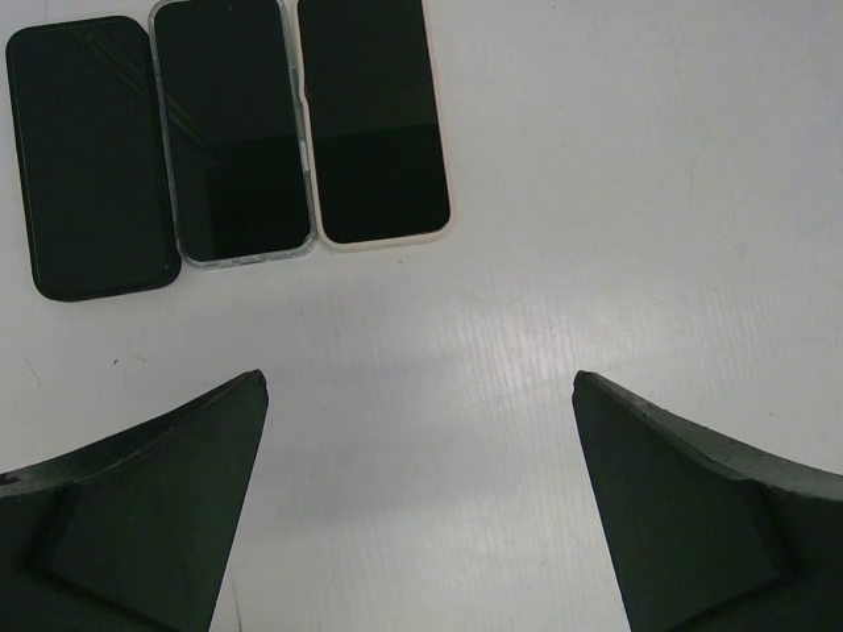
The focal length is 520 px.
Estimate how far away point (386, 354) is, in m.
0.284
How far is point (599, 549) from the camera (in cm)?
28.2
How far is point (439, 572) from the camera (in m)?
0.278
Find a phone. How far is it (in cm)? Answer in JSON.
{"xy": [232, 112], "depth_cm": 27.9}
